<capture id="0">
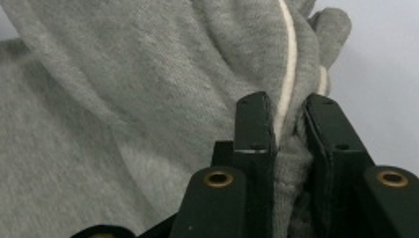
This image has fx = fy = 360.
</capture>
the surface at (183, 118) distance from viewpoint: 0.126 metres
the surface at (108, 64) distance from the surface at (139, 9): 0.029 metres
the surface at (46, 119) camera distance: 0.217 metres
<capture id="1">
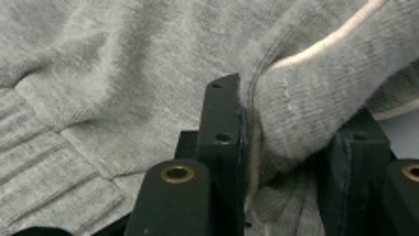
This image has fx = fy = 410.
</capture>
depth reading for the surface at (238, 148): 0.074 metres
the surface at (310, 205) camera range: 0.091 metres
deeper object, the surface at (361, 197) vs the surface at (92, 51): the surface at (92, 51)
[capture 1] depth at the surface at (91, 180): 0.135 metres
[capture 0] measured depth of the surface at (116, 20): 0.133 metres
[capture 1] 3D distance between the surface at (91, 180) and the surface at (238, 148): 0.076 metres
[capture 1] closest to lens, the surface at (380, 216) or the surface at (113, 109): the surface at (380, 216)
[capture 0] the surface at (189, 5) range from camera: 0.131 metres
